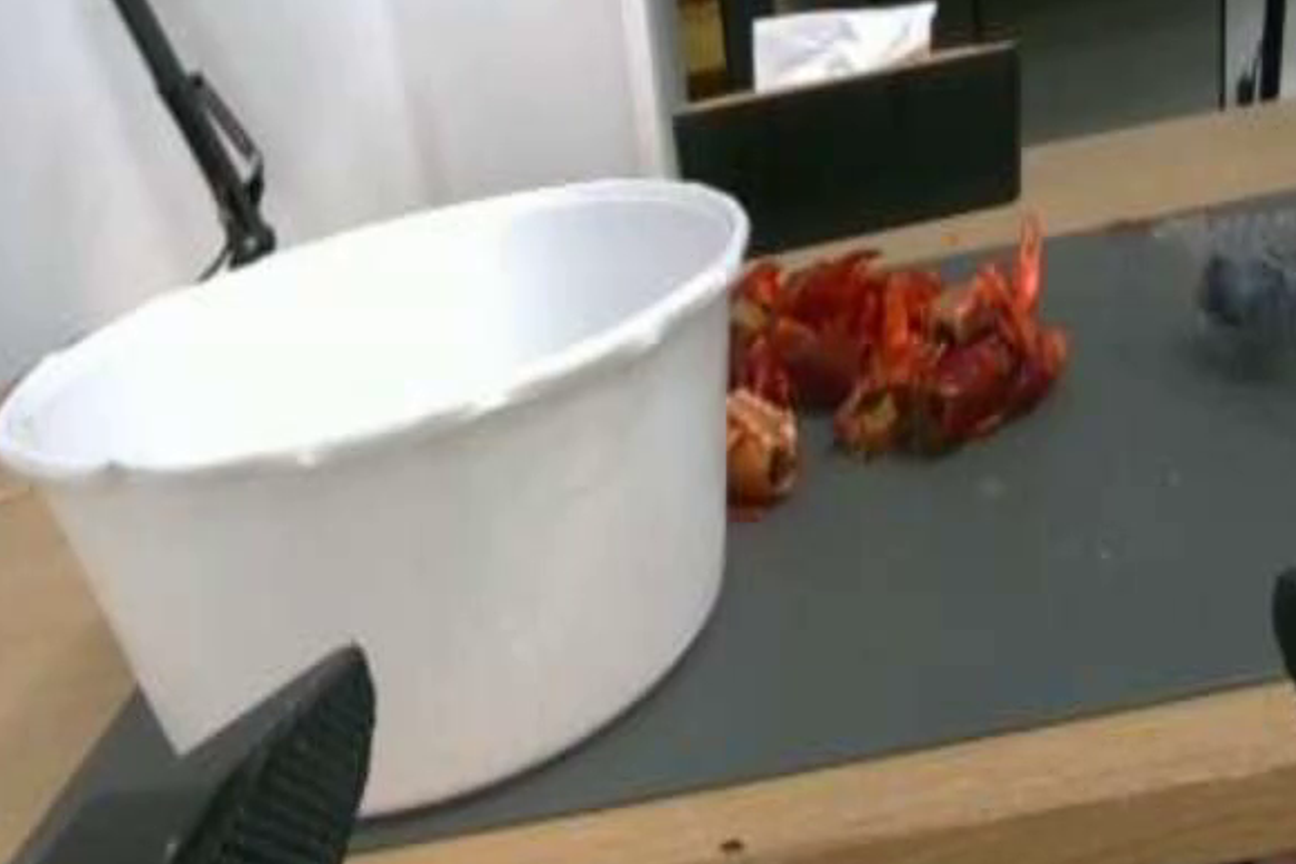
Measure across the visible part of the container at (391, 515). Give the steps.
Physical size ≈ 17.3 cm
Edges: (108, 617), (723, 397)
Size in pixels = √((723 - 108)² + (617 - 397)²) = 653 px
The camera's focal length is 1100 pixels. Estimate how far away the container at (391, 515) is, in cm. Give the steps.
Depth = focal length × physical size / size in pixels = 1100 × 17.3 / 653 = 29.1 cm
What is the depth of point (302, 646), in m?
0.270
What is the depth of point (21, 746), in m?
0.373
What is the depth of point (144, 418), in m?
0.371
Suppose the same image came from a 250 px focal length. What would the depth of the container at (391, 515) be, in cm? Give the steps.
Depth = focal length × physical size / size in pixels = 250 × 17.3 / 653 = 6.6 cm
